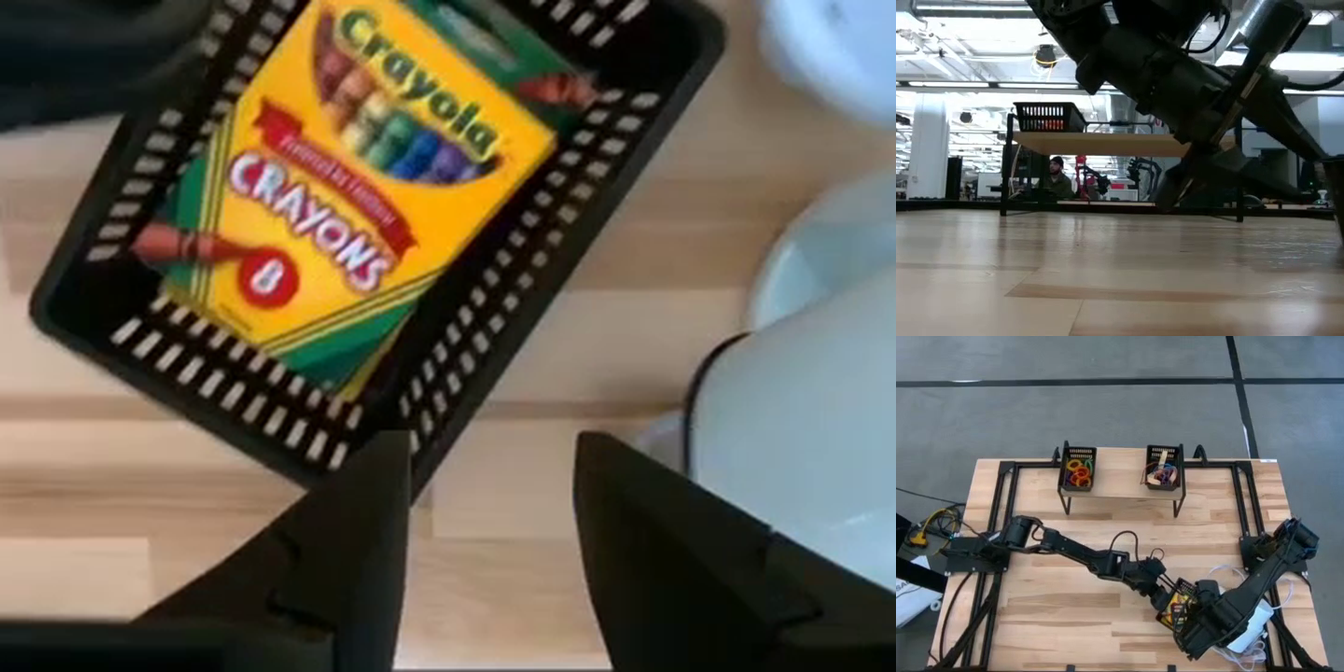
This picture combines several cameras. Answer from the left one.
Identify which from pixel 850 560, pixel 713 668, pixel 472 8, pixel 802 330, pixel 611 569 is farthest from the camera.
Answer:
pixel 472 8

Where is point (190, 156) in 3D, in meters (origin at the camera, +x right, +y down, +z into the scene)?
(-0.070, -0.048, 0.207)

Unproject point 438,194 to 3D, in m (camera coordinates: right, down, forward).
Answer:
(-0.003, -0.038, 0.212)

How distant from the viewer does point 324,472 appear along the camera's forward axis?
0.22 metres

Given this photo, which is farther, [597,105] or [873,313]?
[597,105]

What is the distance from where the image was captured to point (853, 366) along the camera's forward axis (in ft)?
0.53

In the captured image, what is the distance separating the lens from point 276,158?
208 millimetres

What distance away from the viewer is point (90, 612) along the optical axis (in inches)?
11.02

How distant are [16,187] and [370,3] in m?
0.13

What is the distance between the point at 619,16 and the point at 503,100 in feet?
0.11

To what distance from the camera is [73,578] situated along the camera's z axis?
277mm

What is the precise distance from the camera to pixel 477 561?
0.910ft

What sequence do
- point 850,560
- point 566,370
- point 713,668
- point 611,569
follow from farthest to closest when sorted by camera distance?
1. point 566,370
2. point 850,560
3. point 611,569
4. point 713,668

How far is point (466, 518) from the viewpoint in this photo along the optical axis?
27.3cm

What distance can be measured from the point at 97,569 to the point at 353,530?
242 mm

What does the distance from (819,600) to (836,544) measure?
10.7cm

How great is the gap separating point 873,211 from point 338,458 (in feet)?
0.51

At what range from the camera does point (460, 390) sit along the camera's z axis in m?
0.21

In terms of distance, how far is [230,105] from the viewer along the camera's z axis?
0.669 feet

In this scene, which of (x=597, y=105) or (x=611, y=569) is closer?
(x=611, y=569)

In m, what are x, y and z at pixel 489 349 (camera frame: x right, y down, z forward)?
(0.011, 0.004, 0.209)

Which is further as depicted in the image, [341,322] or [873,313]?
[341,322]

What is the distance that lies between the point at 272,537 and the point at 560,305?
0.632 feet
